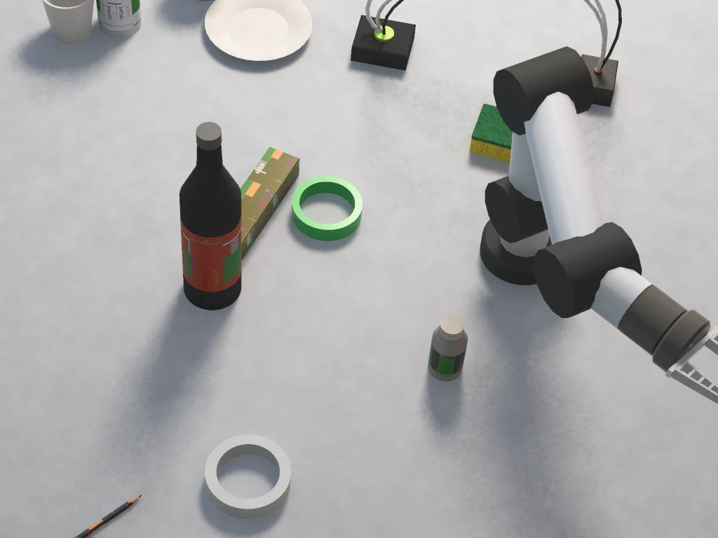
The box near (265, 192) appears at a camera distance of 220 centimetres.
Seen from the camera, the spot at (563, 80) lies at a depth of 195 centimetres.
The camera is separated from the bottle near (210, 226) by 199 centimetres.
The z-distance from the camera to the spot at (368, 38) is 241 centimetres.
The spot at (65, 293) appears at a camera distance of 212 centimetres.
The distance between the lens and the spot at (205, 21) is 243 centimetres.
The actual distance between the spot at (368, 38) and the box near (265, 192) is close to 34 centimetres.
